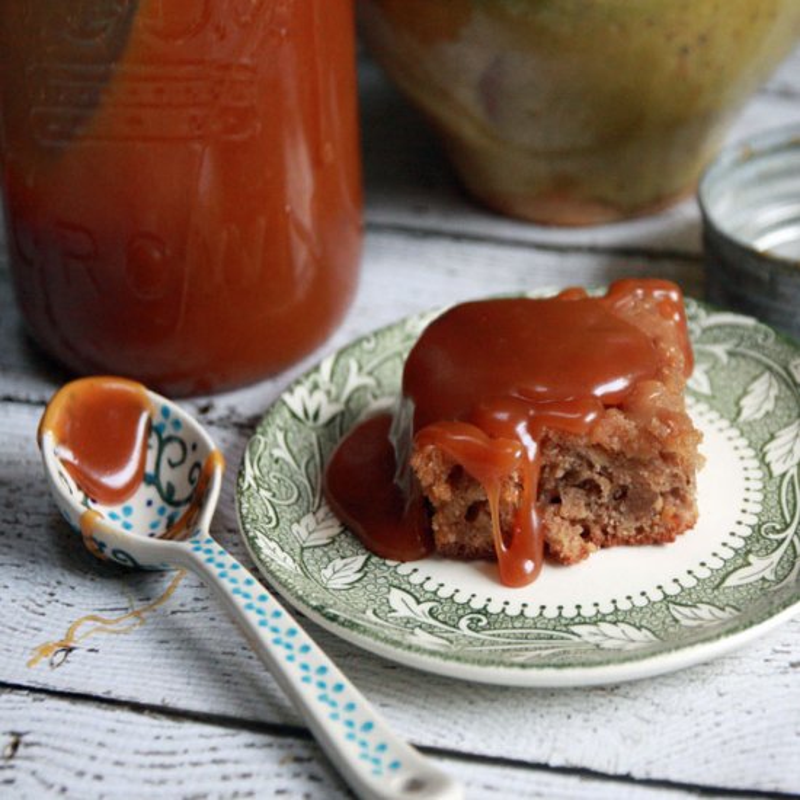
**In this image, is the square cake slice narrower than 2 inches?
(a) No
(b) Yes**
a

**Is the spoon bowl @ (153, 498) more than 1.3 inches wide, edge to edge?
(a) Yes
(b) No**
a

